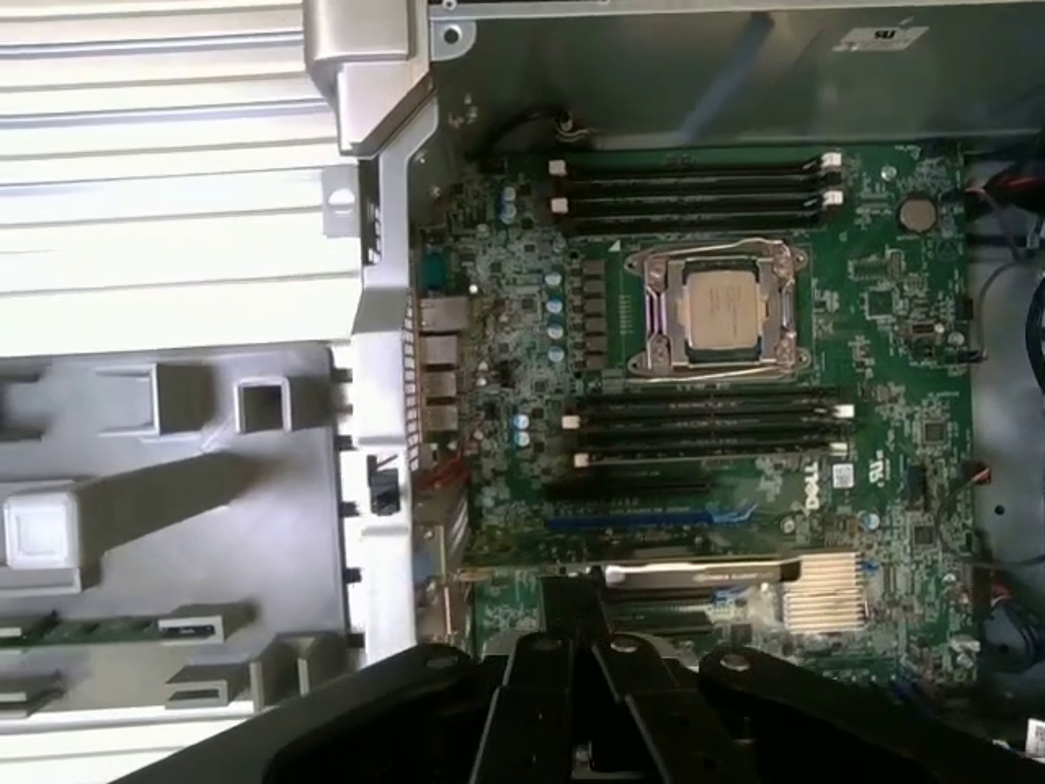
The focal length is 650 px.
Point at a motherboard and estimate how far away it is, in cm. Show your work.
Pixel: (698, 358)
Edges: (696, 151), (696, 654)
Size in pixels = 654 - 151 = 503 px
Actual size ≈ 28.1 cm
Depth = focal length × actual size / size in pixels = 650 × 28.1 / 503 = 36.3 cm
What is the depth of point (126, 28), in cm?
37.7
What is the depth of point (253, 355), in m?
0.374
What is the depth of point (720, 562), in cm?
29.1
